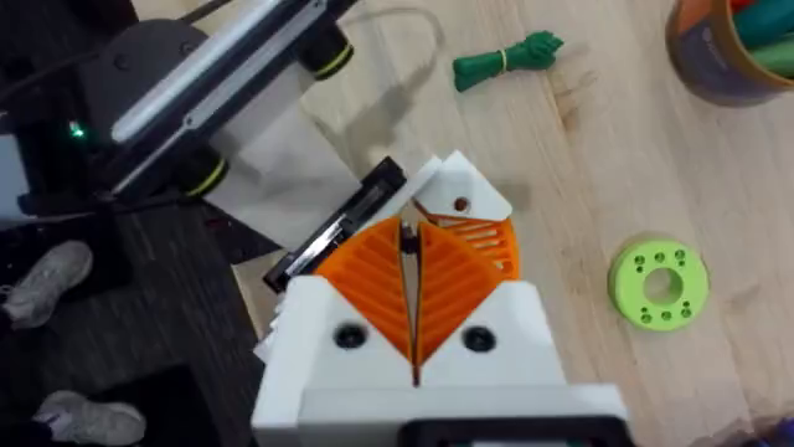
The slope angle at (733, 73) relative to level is 85 deg.
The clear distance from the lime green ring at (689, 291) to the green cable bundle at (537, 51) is 7.3 inches.
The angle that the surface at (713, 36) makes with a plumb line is 6 deg.
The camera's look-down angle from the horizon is 84 deg.
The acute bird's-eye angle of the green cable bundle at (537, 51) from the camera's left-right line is 15 deg.
